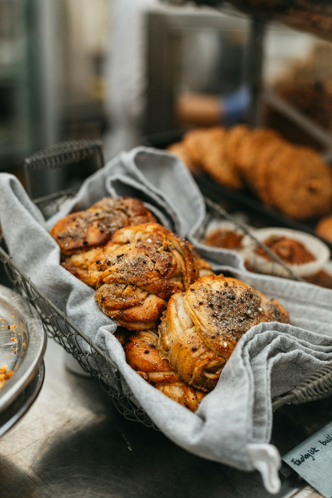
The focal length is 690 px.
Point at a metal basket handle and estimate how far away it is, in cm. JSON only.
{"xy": [61, 157], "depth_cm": 93.2}
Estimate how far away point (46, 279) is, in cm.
79.9
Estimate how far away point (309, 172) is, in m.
1.21
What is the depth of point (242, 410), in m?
0.66
